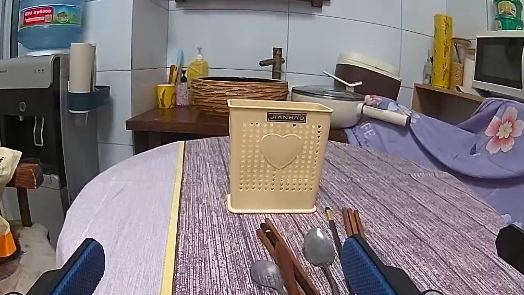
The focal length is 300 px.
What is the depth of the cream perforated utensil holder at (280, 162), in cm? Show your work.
Actual span ≈ 13.4 cm
Edge pixels: (230, 156), (324, 156)
Span in pixels = 324 − 230 = 94 px
Depth = focal length × actual span ÷ span in pixels = 300 × 13.4 ÷ 94 = 42.8 cm
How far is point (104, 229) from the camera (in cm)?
35.8
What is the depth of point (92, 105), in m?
0.920
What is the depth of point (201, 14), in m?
1.339
